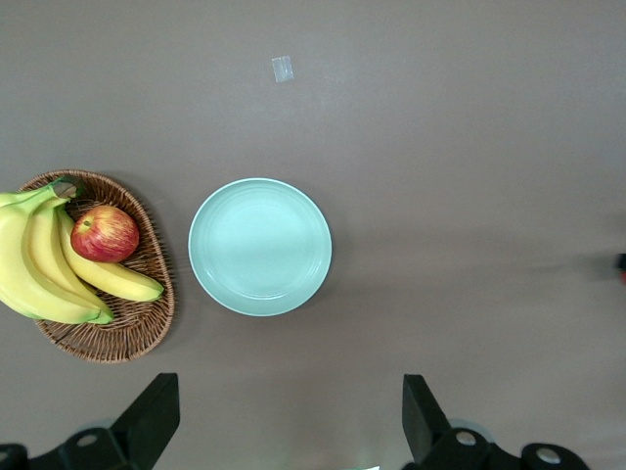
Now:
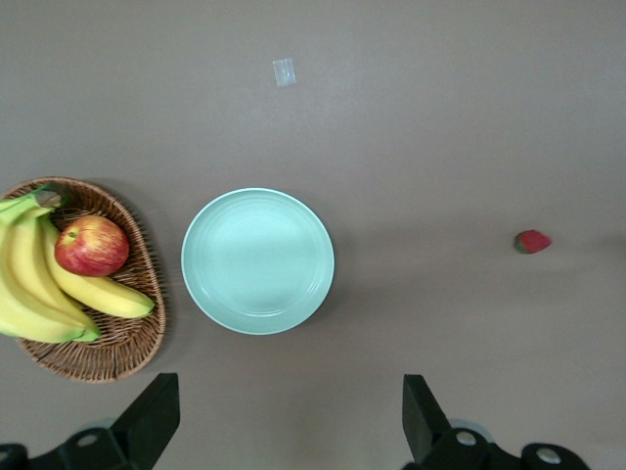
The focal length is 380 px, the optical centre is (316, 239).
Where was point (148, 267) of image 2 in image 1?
[157, 254]
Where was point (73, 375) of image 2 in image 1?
[89, 356]
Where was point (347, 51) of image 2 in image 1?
[341, 48]
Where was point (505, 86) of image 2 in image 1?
[491, 79]
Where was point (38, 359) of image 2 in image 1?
[56, 341]
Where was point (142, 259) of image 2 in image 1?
[151, 246]
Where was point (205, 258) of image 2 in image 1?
[211, 244]
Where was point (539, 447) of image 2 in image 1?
on the gripper
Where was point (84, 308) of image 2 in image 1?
[98, 293]
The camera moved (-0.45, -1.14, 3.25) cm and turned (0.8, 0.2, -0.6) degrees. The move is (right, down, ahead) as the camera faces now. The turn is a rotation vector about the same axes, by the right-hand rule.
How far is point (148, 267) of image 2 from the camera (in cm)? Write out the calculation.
In image 1: (157, 254)
Lens distortion: small
Corrected for the turn = (157, 254) rotated by (-0.8, -0.2, 0.6) degrees = (155, 258)
Shift in y = 258 - 267 = -9 px, too small to triangulate
Depth by eye ≈ 48.1 cm
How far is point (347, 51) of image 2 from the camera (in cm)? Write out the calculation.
In image 1: (341, 48)
Lens distortion: small
Corrected for the turn = (341, 48) rotated by (-0.8, -0.2, 0.6) degrees = (341, 55)
Shift in x = 341 - 347 = -6 px, too small to triangulate
Depth by eye ≈ 46.6 cm
